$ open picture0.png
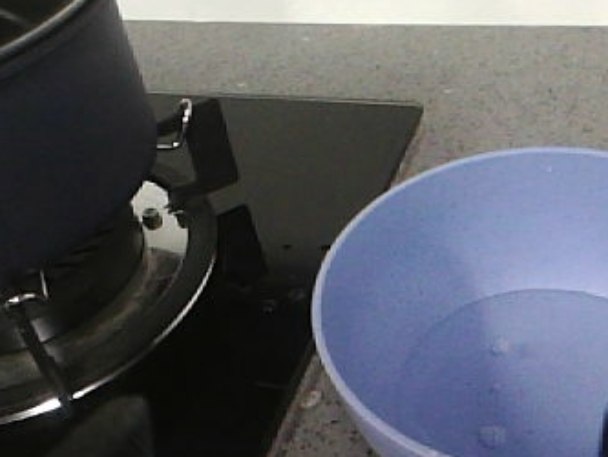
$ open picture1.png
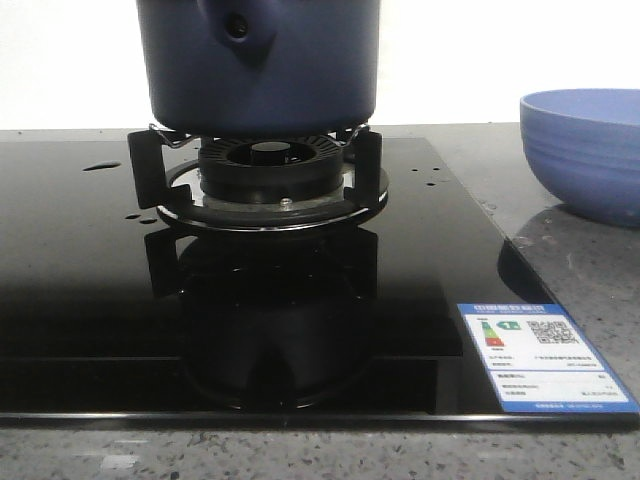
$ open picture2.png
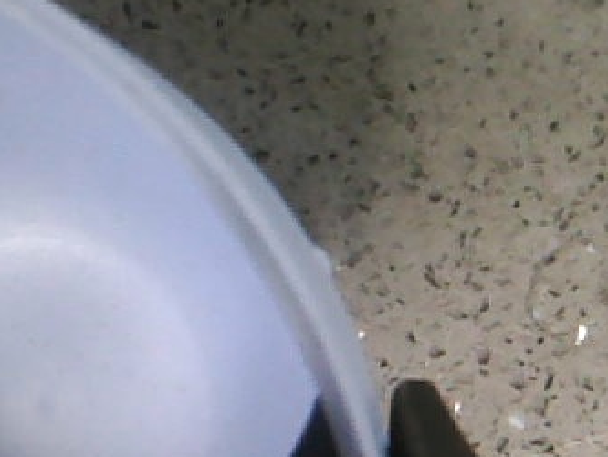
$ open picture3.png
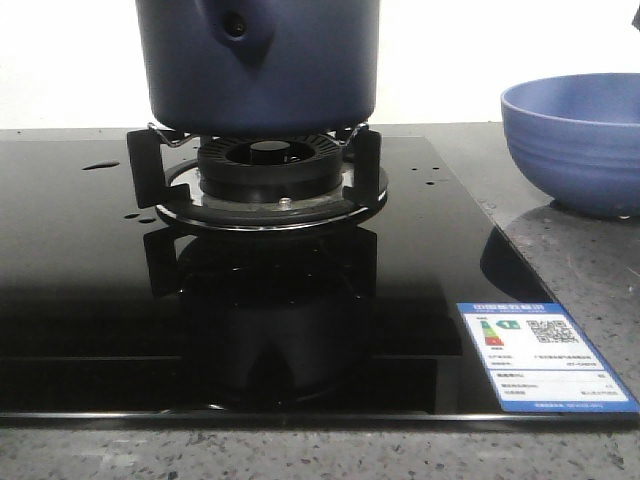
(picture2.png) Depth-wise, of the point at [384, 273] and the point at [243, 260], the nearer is the point at [243, 260].
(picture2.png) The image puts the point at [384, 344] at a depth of seven inches.
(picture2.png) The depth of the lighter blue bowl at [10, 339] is six inches.
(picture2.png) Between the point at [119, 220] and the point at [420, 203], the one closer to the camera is the point at [119, 220].
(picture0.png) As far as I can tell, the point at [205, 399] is fourteen inches from the camera.
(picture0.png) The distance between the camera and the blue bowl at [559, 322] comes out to fourteen inches.
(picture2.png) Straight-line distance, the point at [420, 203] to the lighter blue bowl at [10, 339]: three inches.
